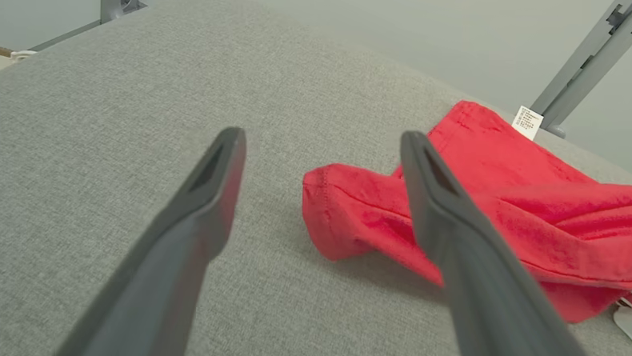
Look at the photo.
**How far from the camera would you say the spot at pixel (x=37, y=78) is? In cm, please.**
roughly 27.2 cm

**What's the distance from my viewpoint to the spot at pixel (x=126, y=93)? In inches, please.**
roughly 11.1 in

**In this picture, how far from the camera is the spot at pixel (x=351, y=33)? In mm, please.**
roughly 818 mm

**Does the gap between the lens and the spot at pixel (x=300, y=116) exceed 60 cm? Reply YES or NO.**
NO

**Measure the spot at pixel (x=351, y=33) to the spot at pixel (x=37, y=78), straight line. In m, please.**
roughly 0.662 m

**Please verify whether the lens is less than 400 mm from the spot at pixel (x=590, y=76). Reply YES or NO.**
NO

